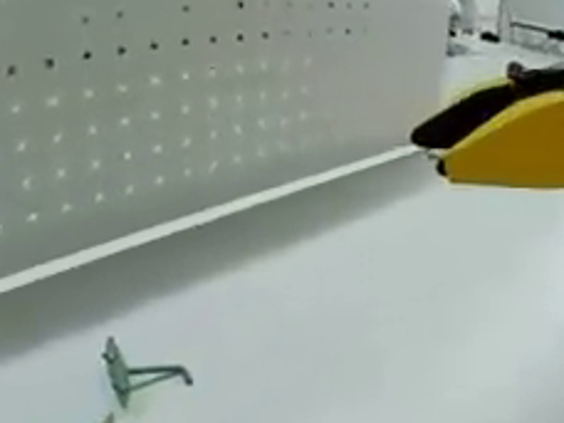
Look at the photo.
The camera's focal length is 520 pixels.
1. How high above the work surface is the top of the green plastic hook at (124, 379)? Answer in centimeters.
1.5 cm
